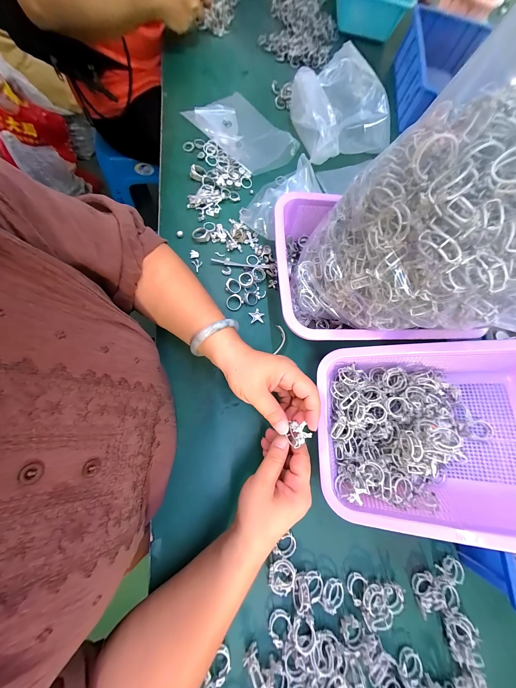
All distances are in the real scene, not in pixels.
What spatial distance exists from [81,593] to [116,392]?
13.8cm

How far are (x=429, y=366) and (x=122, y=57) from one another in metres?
0.845

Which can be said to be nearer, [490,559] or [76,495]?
[76,495]

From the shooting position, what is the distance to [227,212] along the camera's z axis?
1.288 feet

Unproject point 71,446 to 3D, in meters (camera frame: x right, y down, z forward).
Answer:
(-0.140, 0.078, 0.171)

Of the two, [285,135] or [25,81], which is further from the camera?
[25,81]

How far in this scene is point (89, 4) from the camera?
1.281 ft

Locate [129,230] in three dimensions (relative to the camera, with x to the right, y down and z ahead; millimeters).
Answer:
(-139, -123, 244)

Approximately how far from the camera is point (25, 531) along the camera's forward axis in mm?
143

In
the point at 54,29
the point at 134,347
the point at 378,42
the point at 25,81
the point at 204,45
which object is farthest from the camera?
the point at 25,81

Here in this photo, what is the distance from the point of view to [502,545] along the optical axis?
7.99 inches

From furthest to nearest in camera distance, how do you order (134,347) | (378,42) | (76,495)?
(378,42), (134,347), (76,495)

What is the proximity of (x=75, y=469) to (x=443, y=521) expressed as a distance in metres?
0.339

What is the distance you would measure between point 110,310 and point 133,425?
0.366 ft

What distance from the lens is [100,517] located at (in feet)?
0.577

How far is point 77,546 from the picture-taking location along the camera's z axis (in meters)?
0.160

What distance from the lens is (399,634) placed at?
10.91 inches

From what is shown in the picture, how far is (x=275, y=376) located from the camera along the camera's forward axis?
0.239 m

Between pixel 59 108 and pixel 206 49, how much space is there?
39.23 inches

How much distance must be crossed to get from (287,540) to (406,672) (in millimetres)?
184

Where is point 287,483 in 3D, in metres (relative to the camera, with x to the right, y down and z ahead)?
(0.030, 0.141, 0.229)

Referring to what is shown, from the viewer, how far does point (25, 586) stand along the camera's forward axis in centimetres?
13.7

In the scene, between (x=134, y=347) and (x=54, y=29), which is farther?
(x=54, y=29)
